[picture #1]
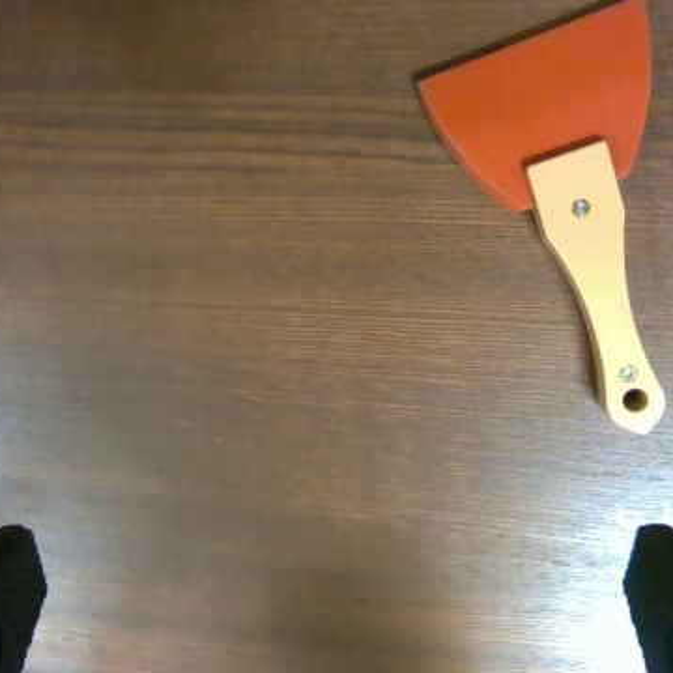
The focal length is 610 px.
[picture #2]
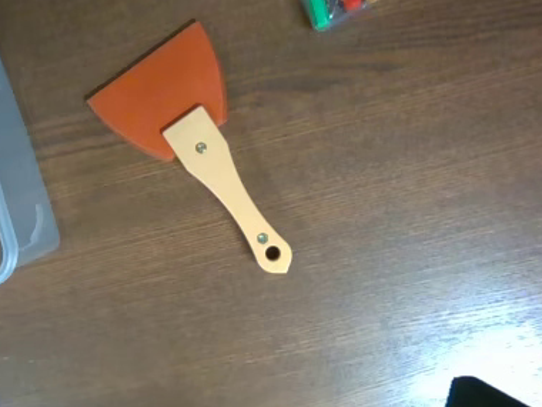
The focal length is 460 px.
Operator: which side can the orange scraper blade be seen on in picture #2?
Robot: left
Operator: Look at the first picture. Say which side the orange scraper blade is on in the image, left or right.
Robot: right
